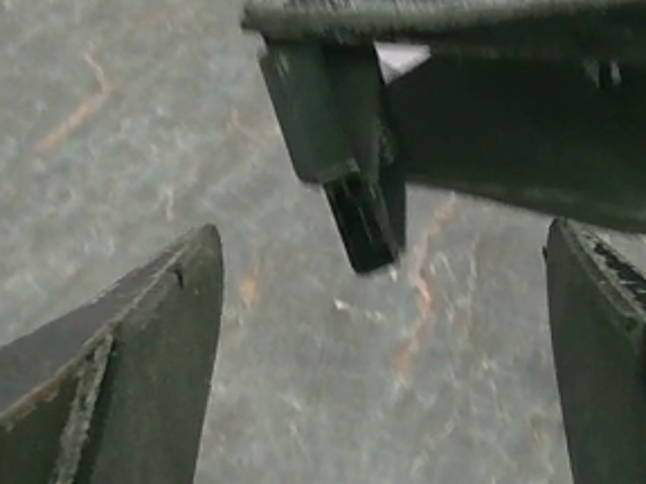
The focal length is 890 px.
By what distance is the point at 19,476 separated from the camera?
71 mm

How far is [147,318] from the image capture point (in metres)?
0.11

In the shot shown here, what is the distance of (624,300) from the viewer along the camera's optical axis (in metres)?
0.11

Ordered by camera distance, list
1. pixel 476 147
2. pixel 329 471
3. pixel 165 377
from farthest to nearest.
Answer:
pixel 329 471
pixel 476 147
pixel 165 377

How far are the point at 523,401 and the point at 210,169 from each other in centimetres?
25.2

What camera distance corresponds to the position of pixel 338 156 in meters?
0.13

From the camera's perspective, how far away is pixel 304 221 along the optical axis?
23.10 inches

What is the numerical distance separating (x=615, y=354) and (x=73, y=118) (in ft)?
1.80

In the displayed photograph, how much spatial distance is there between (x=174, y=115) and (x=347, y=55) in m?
0.51

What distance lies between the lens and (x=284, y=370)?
0.51m

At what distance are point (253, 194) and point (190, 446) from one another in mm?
474

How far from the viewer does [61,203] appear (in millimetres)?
551

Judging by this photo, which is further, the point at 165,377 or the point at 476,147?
the point at 476,147

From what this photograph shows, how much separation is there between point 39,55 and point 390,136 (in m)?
0.53

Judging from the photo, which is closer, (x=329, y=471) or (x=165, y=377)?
(x=165, y=377)

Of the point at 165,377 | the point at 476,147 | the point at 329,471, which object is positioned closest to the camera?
the point at 165,377

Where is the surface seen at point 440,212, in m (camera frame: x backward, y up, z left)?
(-0.624, 0.021, -0.083)

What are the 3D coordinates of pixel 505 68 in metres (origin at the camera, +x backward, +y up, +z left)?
(-0.182, 0.037, -0.039)

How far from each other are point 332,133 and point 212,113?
1.706ft

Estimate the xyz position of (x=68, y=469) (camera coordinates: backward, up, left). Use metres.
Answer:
(-0.081, -0.019, 0.022)

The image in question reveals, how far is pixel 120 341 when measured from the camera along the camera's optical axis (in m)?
0.10

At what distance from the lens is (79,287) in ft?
1.68

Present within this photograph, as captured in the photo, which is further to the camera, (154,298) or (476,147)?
(476,147)
